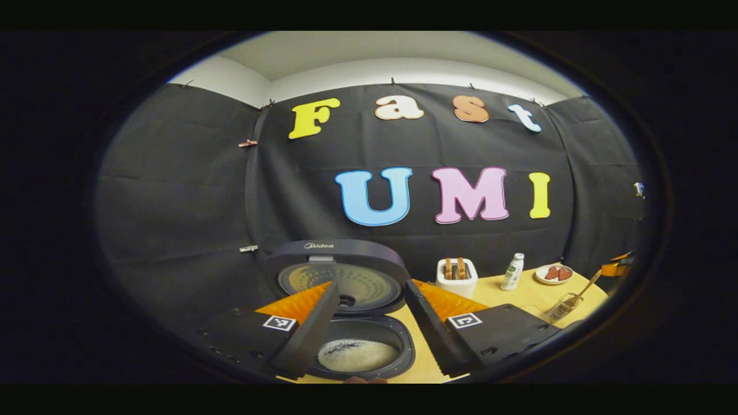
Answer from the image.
Pixel (496, 293) and pixel (422, 260): which is further from the camera?
Pixel (422, 260)
what depth is pixel (218, 248) at
(in cm)
Around 70.2 centimeters
what depth is pixel (309, 235) at
(in cm)
Around 86.0 centimeters
